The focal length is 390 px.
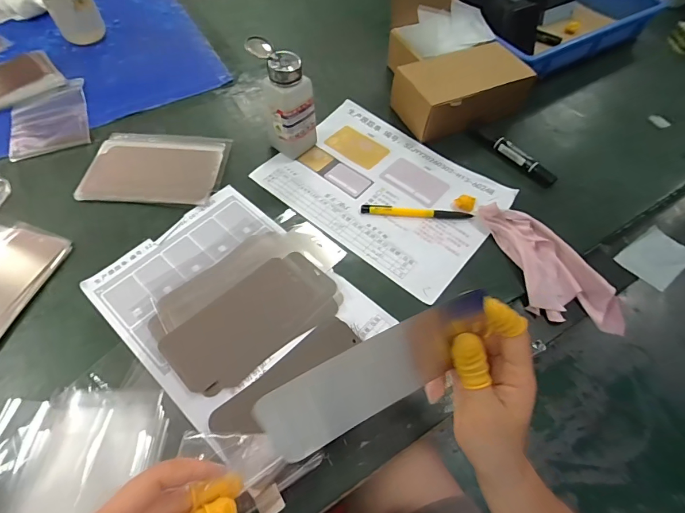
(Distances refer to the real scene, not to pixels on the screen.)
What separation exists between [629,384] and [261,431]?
1.23 metres

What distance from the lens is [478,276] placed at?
45.0cm

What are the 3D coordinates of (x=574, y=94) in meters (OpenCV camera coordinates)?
(0.370, -0.258, 0.622)

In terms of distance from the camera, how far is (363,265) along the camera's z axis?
45.6 centimetres

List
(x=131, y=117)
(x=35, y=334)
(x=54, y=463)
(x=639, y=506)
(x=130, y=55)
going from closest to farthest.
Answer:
(x=54, y=463) < (x=35, y=334) < (x=131, y=117) < (x=130, y=55) < (x=639, y=506)

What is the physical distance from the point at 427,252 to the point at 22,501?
44.5 centimetres

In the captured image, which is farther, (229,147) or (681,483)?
(681,483)

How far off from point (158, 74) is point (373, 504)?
2.337ft

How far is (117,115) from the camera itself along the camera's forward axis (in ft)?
1.90

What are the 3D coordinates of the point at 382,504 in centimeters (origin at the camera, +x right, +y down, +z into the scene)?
(5.0, 30.9, 48.3)

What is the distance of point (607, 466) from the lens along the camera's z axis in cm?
103.7

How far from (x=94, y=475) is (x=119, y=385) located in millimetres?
78

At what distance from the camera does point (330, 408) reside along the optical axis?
0.38 m

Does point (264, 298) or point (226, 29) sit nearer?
point (264, 298)

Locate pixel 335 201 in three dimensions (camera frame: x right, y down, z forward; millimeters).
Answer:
(-9, -71, 503)

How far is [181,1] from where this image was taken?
0.76m

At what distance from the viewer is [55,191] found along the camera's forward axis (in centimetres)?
49.5

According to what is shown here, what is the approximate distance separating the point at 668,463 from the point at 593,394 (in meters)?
0.22

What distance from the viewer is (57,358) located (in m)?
0.39

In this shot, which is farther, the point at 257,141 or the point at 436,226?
the point at 257,141

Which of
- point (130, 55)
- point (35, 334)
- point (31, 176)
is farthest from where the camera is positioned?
point (130, 55)

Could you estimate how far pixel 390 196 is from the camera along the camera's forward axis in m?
0.51

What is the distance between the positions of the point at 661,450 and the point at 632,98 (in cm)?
94.4
